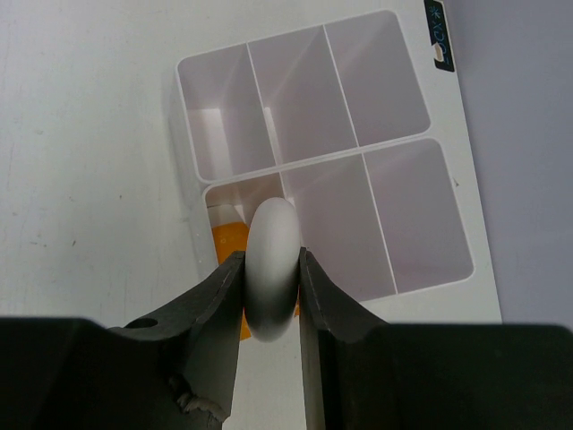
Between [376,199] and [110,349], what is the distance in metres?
0.27

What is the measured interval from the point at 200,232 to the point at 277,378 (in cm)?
14.0

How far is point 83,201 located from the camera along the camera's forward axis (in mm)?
264

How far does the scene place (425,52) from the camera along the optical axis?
1.475ft

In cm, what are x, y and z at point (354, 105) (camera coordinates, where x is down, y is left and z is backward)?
(-9.7, -5.7, -29.6)

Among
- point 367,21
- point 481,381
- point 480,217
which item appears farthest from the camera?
point 480,217

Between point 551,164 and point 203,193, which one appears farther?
point 551,164

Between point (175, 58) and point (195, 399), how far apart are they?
320 mm

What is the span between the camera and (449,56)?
1.526ft

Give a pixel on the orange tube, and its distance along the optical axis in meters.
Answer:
(230,240), 0.280 meters

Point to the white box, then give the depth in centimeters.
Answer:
(421, 210), 24.9 centimeters

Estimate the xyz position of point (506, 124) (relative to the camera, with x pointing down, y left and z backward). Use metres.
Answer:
(-0.111, -0.254, -0.401)

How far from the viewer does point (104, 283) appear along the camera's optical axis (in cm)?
25.7

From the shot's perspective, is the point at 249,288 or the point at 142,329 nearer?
the point at 142,329

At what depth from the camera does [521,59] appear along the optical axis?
1.263 ft

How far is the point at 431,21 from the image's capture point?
46.6 cm

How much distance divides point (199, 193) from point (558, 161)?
354 millimetres

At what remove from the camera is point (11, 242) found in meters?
0.24

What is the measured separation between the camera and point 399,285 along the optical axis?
0.24 metres
